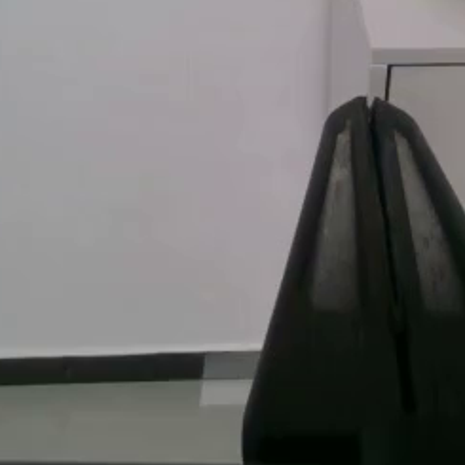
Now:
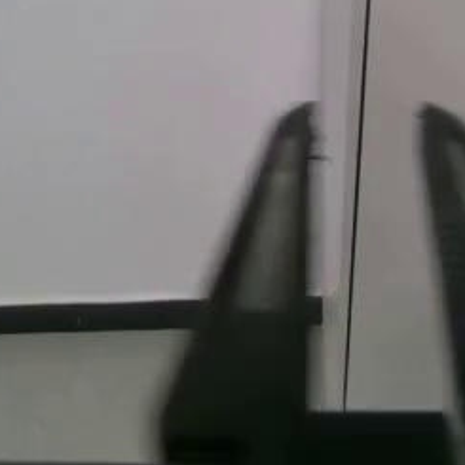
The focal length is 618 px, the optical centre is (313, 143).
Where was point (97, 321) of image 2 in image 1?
[86, 376]
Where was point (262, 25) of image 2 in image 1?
[263, 82]
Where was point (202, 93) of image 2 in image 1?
[197, 151]
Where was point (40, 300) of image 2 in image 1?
[26, 355]
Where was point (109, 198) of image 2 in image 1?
[98, 255]
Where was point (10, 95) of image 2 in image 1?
out of view
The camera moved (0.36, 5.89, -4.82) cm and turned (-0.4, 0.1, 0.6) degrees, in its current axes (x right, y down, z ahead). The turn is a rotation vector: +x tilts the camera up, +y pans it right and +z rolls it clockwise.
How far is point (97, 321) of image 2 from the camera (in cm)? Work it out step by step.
Same point in image 1: (86, 376)
Lens distortion: small
Without the rotation = (86, 376) rotated by (0.4, -0.1, -0.6) degrees = (88, 374)
Disparity in y = 374 - 321 = 53 px
Pixels from centre = 374 - 143 = 231 px
Depth = (focal length * move down - pixels from centre * move ahead) / disparity = (618 * 5.89 - 231 * (-4.82)) / 53 = (3640.02 - (-1113.42)) / 53 = 4753.44 / 53 = 89.7 cm
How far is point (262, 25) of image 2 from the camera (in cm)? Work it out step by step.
Same point in image 1: (263, 82)
Lens distortion: small
Without the rotation = (263, 82) rotated by (0.4, -0.1, -0.6) degrees = (261, 78)
Disparity in y = 78 - 25 = 53 px
Pixels from centre = 78 - 143 = -65 px
Depth = (focal length * move down - pixels from centre * move ahead) / disparity = (618 * 5.89 - (-65) * (-4.82)) / 53 = (3640.02 - 313.3) / 53 = 3326.72 / 53 = 62.8 cm
